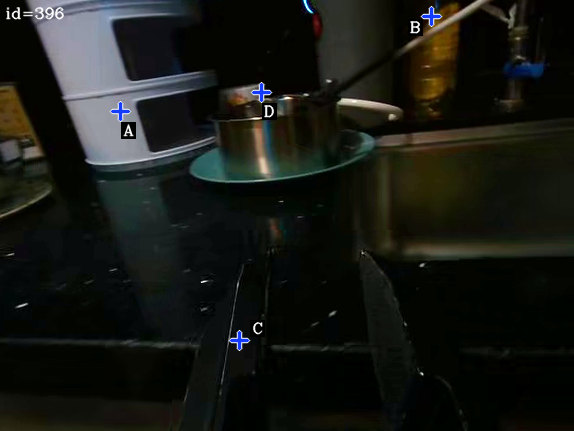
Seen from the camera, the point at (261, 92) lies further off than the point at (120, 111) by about 127 mm.
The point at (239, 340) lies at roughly 64 mm from the camera.
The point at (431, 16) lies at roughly 551 mm from the camera.
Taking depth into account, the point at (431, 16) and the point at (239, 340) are 624 mm apart.
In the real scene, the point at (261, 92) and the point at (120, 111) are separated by 235 mm, point to point.
